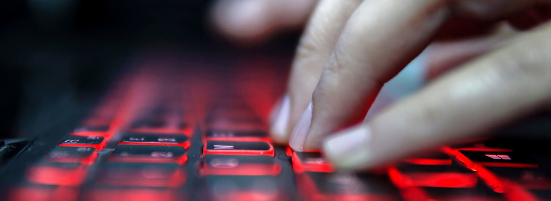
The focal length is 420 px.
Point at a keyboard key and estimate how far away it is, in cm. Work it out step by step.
Location: (433, 175)
Edge pixels: (389, 174), (477, 177)
Apparent span = √((477 - 389)² + (177 - 174)²) = 88 px
Real span ≈ 1.6 cm
Distance = focal length × real span / apparent span = 420 × 1.6 / 88 = 7.6 cm
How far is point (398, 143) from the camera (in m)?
0.070
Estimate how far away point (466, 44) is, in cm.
11.5
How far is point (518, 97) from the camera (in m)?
0.065
